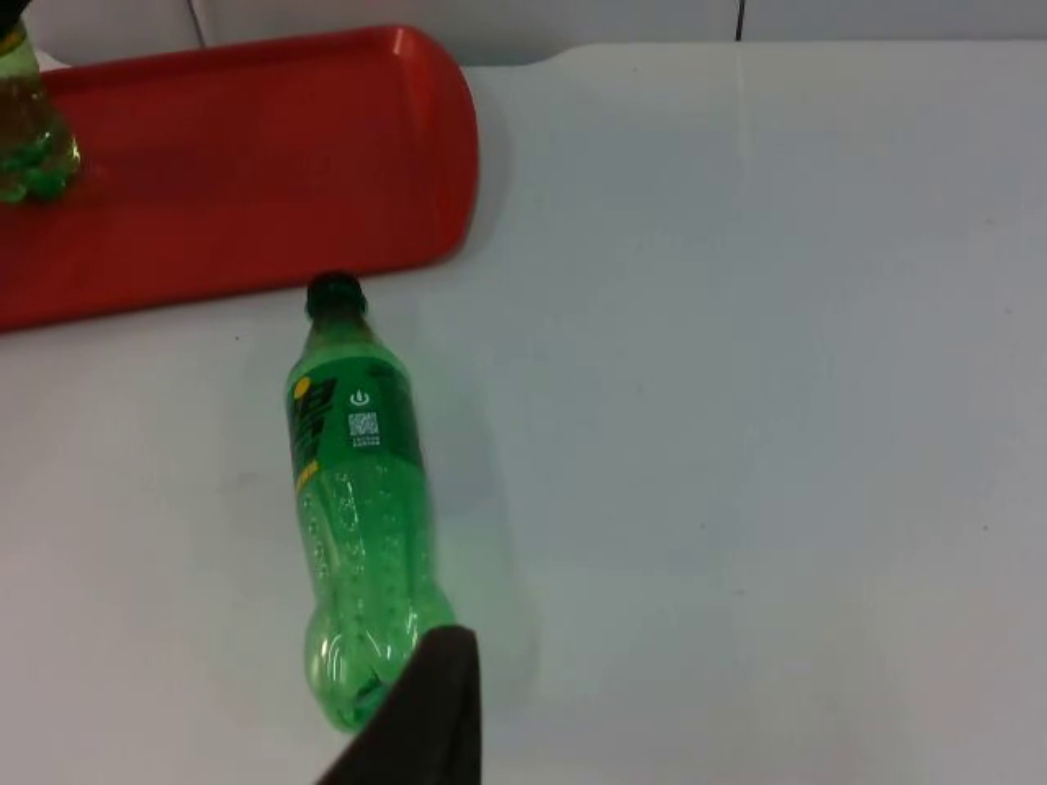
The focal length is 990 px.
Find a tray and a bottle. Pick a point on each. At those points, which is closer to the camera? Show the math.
Tray: at (249, 167), depth: about 64.7 cm
Bottle: at (362, 494), depth: about 41.1 cm
Depths: 41.1 < 64.7
Closer: bottle
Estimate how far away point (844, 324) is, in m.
0.538
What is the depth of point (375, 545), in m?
0.399
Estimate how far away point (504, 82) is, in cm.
70.3
